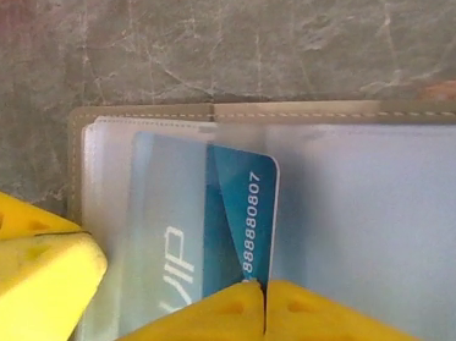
does the tool need to go right to center on the blue VIP card seen at column 202, row 215
A: Yes
B: No
Answer: B
Tell me the along-axis distance from the gripper's tips to the blue VIP card seen at column 202, row 215.
A: 0.8 inches
B: 1.2 inches
Answer: A
